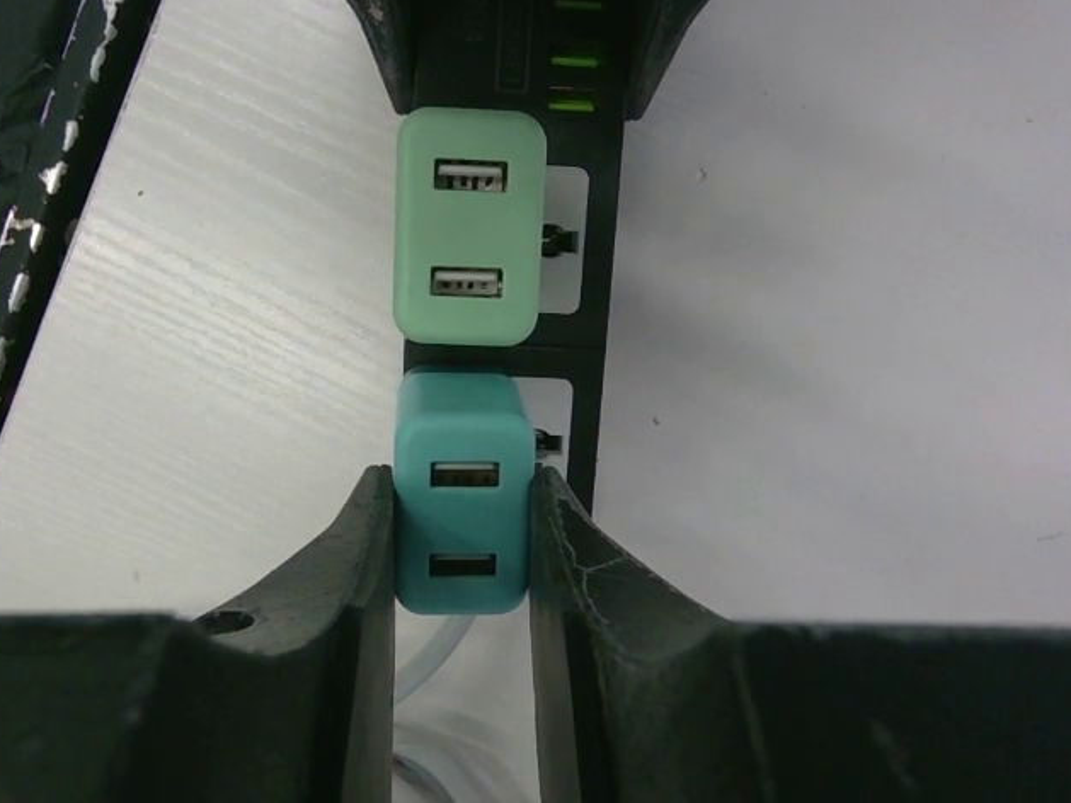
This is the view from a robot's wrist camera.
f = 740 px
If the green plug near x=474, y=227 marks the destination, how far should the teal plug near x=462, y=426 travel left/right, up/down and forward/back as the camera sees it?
right: 0.002 m, up: 0.034 m and back: 0.003 m
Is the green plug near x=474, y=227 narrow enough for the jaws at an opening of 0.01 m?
no
